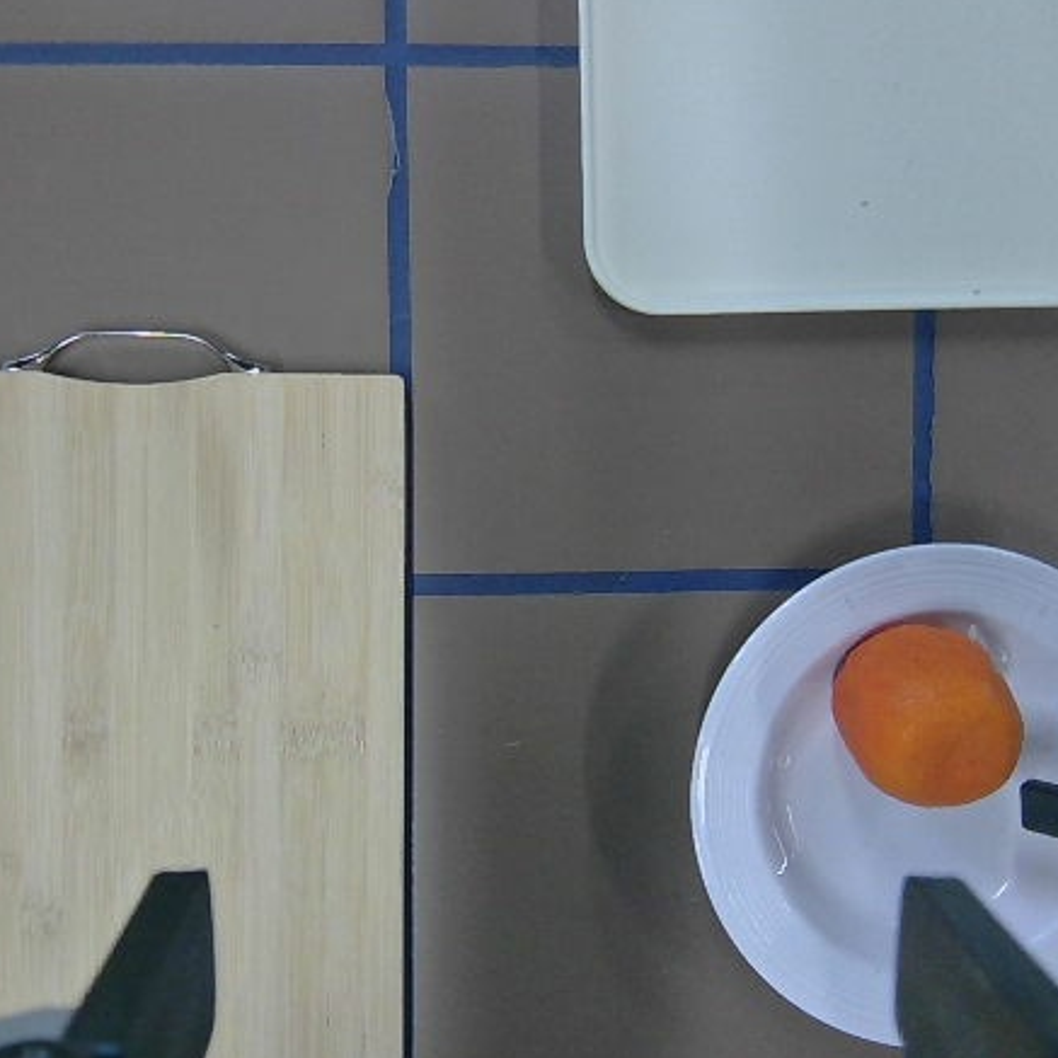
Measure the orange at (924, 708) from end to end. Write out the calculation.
Physical size ≈ 7.6 cm
Opposite edges: (885, 630), (970, 801)
Size in the image = √((970 − 885)² + (801 − 630)²) = 191 px
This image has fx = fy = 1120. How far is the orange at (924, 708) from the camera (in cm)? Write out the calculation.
Distance = focal length × physical size ÷ size in the image = 1120 × 7.6 ÷ 191 = 44.6 cm
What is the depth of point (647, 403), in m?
0.511
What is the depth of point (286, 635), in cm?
50.1
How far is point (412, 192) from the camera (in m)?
0.505
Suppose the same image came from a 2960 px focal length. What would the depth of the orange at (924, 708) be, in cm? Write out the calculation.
Distance = focal length × physical size ÷ size in the image = 2960 × 7.6 ÷ 191 = 117.8 cm
